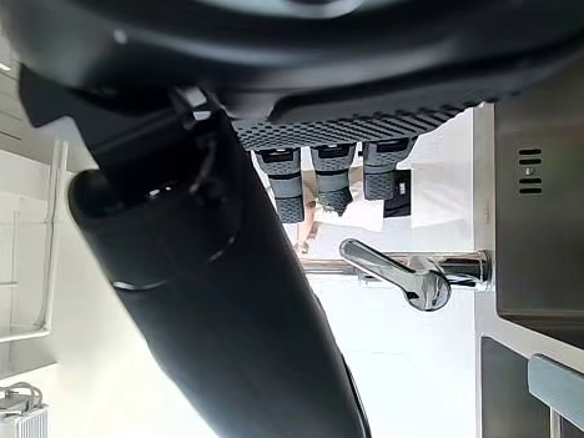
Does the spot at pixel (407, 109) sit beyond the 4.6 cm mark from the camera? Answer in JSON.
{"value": true}
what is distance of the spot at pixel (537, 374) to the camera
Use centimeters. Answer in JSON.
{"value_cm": 26.3}
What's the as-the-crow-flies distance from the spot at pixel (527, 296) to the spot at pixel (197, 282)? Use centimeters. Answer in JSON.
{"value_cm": 37.3}
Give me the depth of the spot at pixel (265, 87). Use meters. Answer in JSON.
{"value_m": 0.054}
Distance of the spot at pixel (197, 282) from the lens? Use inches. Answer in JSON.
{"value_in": 2.4}
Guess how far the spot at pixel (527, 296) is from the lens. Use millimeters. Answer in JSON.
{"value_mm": 347}
